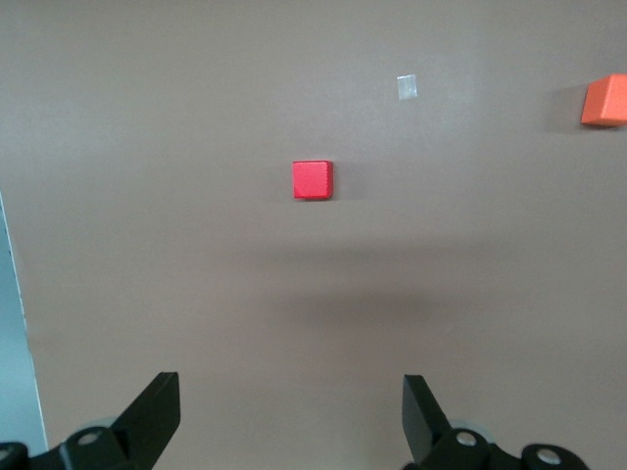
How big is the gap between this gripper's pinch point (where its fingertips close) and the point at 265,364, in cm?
48.8

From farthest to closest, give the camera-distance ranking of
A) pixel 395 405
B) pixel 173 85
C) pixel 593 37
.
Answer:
pixel 395 405
pixel 173 85
pixel 593 37

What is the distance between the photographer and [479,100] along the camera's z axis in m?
0.496

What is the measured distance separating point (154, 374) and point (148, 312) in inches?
4.55

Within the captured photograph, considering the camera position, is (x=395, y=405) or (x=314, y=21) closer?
(x=314, y=21)

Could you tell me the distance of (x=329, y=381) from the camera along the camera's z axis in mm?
612

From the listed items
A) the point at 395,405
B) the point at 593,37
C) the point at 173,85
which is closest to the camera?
the point at 593,37

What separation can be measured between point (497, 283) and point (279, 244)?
32.1cm

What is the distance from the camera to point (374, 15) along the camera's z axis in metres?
0.496

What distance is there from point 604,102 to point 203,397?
72.2 cm

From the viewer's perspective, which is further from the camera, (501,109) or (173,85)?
(173,85)

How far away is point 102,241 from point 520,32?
27.01 inches

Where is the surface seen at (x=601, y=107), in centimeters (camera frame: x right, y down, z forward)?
(33.6, -15.6, 44.5)

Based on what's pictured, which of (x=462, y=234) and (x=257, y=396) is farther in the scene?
(x=257, y=396)

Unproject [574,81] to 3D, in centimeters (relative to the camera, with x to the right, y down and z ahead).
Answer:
(32.5, -19.8, 47.4)

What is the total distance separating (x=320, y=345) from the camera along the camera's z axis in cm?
60.2

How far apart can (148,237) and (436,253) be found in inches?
17.76

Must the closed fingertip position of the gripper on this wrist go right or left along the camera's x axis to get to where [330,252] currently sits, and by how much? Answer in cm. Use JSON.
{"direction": "right", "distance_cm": 3.1}

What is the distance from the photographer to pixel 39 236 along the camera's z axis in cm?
64.8

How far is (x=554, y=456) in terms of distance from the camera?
0.306 feet

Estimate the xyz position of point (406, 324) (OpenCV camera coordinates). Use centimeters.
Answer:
(13.5, 12.9, 57.3)

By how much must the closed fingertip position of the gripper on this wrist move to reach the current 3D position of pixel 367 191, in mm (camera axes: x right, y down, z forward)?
(84, -131, 380)

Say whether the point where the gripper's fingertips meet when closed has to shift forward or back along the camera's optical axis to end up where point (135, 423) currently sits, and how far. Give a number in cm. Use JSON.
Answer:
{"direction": "back", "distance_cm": 5.0}

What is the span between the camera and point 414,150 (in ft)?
1.713

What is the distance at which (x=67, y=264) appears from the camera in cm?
65.0

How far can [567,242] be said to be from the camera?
0.512m

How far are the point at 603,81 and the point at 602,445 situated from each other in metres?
0.511
